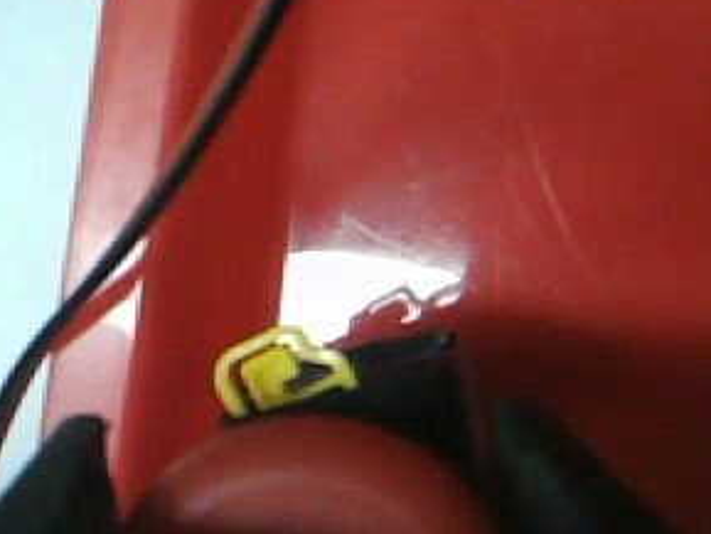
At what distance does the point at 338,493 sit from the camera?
0.318 feet

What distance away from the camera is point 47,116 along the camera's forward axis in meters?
0.20

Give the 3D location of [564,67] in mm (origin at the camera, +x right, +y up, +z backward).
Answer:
(32, 31, -187)

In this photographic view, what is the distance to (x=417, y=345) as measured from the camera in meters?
0.12

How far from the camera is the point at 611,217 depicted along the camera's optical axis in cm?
18.7

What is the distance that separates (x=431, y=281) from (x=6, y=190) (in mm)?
74

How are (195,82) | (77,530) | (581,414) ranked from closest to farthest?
1. (77,530)
2. (195,82)
3. (581,414)

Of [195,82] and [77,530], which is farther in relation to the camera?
[195,82]

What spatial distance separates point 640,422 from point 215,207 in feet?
0.23

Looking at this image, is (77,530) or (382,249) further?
(382,249)

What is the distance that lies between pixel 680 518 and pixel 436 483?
0.10m

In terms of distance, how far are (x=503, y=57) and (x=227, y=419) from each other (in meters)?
0.09

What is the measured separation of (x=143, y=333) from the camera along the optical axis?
16.9 centimetres

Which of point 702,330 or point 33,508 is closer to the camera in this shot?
point 33,508

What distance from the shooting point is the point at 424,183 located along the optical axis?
19.1 centimetres

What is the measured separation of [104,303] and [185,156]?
25mm

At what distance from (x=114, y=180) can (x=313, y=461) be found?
0.08m

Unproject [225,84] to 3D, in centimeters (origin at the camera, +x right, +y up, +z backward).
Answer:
(-1.8, 2.5, -16.6)

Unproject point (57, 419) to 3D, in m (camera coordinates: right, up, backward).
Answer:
(-0.041, -0.021, -0.169)

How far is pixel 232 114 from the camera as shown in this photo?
0.18 m

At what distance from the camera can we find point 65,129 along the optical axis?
0.662 ft

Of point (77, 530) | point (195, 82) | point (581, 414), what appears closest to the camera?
point (77, 530)

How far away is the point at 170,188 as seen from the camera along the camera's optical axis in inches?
6.27
